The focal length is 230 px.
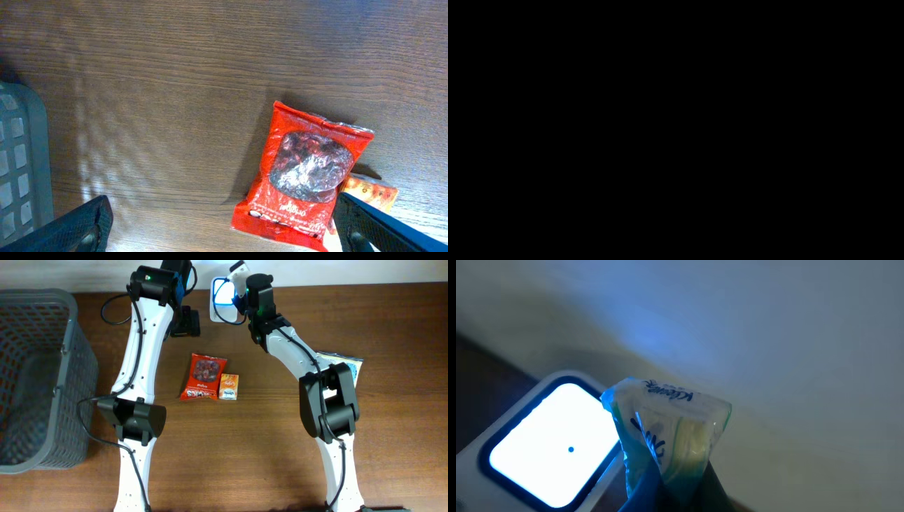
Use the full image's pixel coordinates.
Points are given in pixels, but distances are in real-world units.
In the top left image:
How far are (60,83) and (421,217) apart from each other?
0.49 meters

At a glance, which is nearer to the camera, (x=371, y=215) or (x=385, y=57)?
(x=371, y=215)

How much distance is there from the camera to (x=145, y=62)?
0.28 meters

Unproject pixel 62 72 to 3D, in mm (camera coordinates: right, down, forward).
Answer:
(-212, -70, 292)

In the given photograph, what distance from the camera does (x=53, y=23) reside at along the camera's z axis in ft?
0.92

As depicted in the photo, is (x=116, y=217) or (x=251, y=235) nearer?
(x=251, y=235)

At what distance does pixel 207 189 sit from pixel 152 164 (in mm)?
81

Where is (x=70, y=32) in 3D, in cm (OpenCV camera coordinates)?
(-19.4, -11.7, 28.1)

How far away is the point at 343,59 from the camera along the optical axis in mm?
254

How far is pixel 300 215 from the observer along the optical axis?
0.855 feet

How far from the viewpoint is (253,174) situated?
0.955 ft

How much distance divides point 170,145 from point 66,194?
7.00 inches

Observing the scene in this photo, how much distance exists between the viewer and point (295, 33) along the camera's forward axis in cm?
25.5

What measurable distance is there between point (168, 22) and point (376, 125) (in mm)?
273

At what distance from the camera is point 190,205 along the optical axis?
1.013 feet

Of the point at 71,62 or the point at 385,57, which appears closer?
the point at 385,57

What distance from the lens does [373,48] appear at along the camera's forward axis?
9.79 inches
